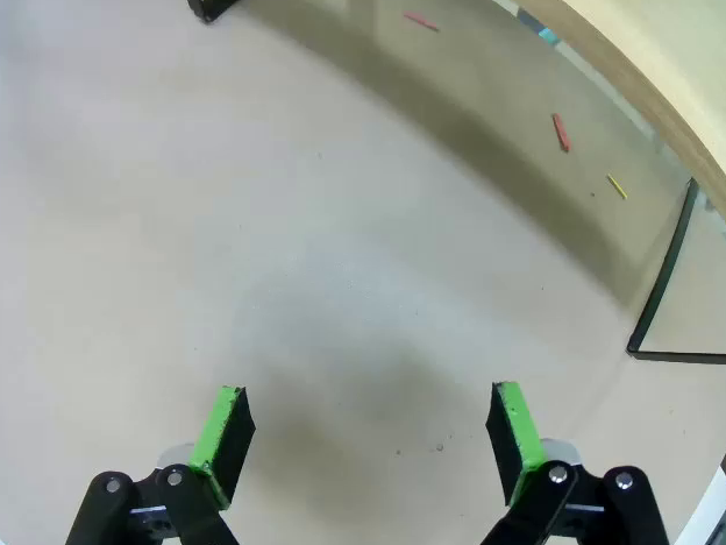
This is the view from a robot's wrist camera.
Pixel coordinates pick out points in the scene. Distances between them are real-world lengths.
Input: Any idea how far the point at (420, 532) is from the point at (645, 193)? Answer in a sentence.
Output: A string stretched from the point at (420, 532) to the point at (645, 193) would measure 12.1 inches.
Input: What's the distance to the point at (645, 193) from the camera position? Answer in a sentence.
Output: The distance between the lens and the point at (645, 193) is 11.3 inches.
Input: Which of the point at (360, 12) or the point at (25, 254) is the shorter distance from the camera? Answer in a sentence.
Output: Depth-wise, of the point at (360, 12) and the point at (25, 254), the nearer is the point at (25, 254).
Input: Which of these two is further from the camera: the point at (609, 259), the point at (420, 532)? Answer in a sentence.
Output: In this photo, of the point at (609, 259) and the point at (420, 532), the more distant one is the point at (609, 259).
